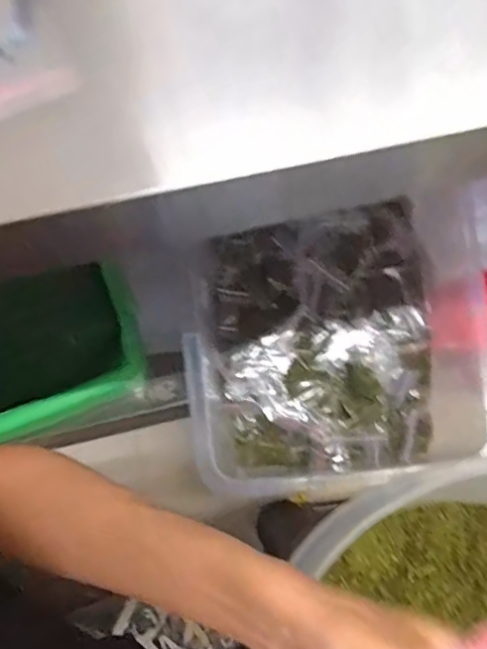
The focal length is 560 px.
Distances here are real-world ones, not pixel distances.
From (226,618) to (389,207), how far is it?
68.8cm

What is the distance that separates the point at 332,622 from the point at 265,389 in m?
0.550

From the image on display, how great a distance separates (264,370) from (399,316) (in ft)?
0.656

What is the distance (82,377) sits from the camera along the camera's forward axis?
34.60 inches

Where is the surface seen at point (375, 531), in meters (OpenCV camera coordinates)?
(0.107, 0.169, 0.426)

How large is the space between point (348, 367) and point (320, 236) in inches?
7.30

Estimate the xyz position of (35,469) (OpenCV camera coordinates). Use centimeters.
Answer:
(-10.9, 7.9, 30.1)

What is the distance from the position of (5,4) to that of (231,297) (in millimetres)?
481

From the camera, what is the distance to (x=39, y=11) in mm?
345

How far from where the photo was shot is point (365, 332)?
75.9 cm

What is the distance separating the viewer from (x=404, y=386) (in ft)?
2.473

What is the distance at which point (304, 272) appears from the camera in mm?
807

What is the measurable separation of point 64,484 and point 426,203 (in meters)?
0.701

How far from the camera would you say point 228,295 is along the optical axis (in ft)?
2.595

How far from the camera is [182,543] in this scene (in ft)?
0.838

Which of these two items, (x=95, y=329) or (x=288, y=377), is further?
(x=95, y=329)

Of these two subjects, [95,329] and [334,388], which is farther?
[95,329]

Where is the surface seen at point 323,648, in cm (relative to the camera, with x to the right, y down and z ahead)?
(3.2, 13.2, 20.7)

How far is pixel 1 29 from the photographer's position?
0.343 metres

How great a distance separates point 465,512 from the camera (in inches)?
16.11
